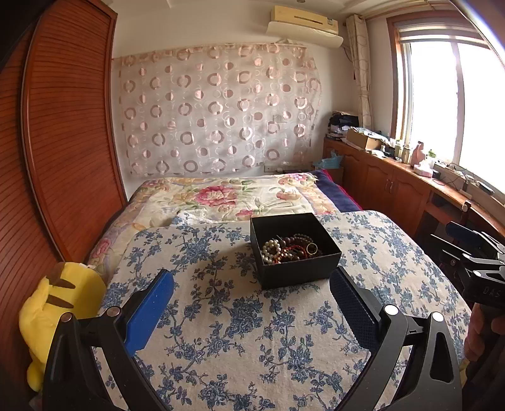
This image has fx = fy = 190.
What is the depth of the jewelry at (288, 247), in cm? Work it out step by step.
Real span ≈ 10.1 cm
Edges: (260, 253), (315, 243)
Apparent span = √((315 - 260)² + (253 - 243)²) = 56 px
Distance from the camera = focal length · real span / apparent span = 190 · 10.1 / 56 = 34.3 cm
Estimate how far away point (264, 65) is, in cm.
161.9
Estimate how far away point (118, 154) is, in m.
1.773
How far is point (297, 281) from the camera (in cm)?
29.1
